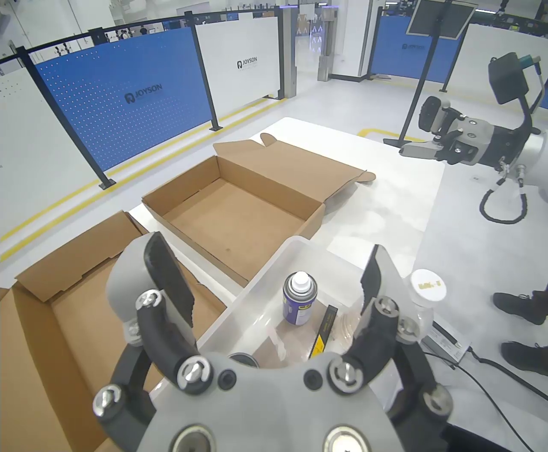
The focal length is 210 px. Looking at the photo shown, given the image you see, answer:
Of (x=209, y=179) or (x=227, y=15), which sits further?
(x=227, y=15)

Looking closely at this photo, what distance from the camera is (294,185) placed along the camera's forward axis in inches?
17.20

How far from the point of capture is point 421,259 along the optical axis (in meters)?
1.212

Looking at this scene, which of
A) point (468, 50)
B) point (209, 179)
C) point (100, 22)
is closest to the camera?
point (209, 179)

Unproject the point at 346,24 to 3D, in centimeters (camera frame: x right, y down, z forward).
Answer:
(130.9, -364.9, 328.1)

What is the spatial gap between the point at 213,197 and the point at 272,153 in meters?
0.236

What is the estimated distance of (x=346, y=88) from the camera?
11.615 feet

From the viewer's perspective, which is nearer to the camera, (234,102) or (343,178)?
(343,178)

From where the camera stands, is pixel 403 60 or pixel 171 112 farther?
pixel 403 60

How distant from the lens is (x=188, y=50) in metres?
2.016

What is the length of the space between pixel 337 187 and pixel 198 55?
8.741ft

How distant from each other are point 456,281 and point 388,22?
4.425 m

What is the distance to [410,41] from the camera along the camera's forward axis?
122.13 inches

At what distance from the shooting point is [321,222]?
43.9 cm

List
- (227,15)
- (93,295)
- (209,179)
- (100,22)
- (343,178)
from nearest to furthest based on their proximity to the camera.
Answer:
(93,295) → (343,178) → (209,179) → (100,22) → (227,15)

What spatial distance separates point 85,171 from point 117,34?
4.055ft

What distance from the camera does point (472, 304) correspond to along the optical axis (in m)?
1.006

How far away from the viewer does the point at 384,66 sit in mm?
3600

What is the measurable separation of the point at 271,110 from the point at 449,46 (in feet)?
10.269

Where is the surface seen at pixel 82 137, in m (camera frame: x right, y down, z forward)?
(-1.658, -0.868, 1.701)

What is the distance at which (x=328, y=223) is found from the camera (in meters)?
0.454

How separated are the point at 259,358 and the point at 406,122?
2.556 m

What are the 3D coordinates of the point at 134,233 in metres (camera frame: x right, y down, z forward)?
(-0.281, -0.003, 0.416)
